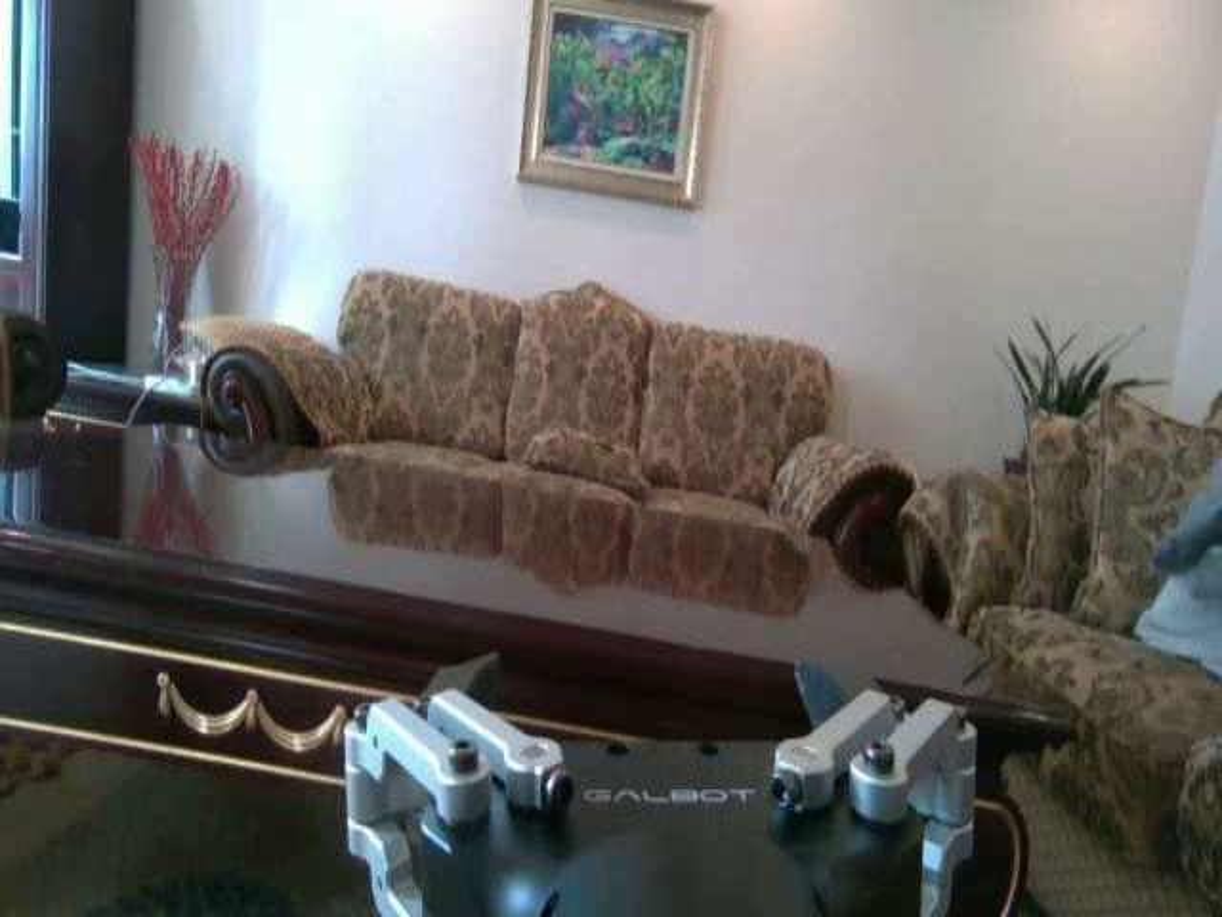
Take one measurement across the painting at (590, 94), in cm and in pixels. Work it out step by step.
Actual size ~ 80.1 cm
Edges: (527, 89), (706, 105)
Size in pixels = sqrt((706 - 527)**2 + (105 - 89)**2) = 180 px
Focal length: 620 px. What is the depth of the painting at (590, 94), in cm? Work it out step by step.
Distance from the camera = focal length * actual size / size in pixels = 620 * 80.1 / 180 = 275.9 cm
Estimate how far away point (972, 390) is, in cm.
281.1
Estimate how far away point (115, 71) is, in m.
2.729
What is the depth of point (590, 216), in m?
2.827
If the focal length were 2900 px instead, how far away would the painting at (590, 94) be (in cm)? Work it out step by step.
Distance from the camera = focal length * actual size / size in pixels = 2900 * 80.1 / 180 = 1290.5 cm
